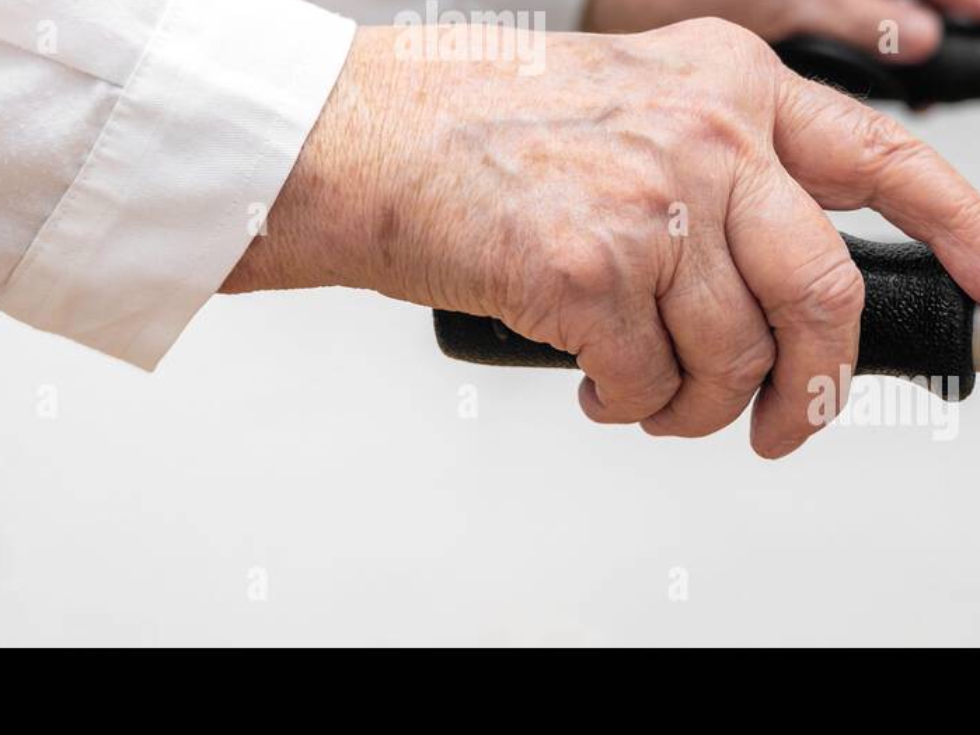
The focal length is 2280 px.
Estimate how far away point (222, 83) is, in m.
0.499
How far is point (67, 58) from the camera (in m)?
0.494
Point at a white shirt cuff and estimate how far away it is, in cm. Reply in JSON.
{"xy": [182, 166], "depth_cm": 49.9}
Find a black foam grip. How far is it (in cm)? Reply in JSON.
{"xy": [888, 323], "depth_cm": 49.6}
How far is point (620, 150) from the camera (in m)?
0.502
